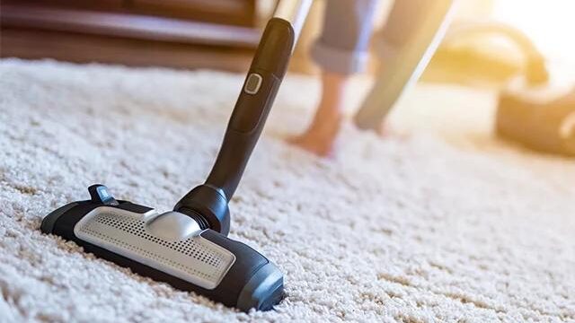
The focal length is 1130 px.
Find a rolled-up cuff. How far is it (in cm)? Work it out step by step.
Location: (339, 59)
Endpoints: (311, 53), (365, 65)
Apparent size = √((365 − 311)² + (65 − 53)²) = 55 px
Actual size ≈ 14.0 cm
Depth = focal length × actual size ÷ apparent size = 1130 × 14.0 ÷ 55 = 287.6 cm
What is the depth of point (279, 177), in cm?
258.9
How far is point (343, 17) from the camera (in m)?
2.80
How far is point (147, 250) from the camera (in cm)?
186.8
